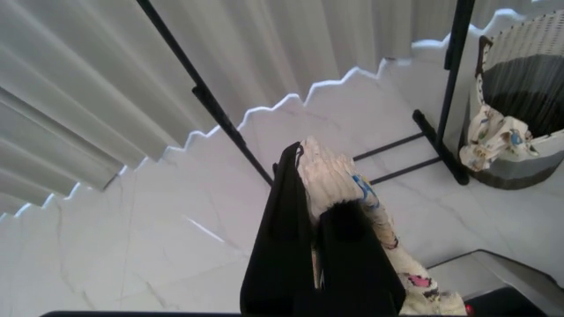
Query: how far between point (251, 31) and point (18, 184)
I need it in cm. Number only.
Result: 164
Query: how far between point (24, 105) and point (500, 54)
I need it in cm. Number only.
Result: 194
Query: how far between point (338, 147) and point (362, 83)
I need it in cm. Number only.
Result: 44
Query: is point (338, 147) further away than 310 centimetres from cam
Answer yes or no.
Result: no
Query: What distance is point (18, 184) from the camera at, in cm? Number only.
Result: 167
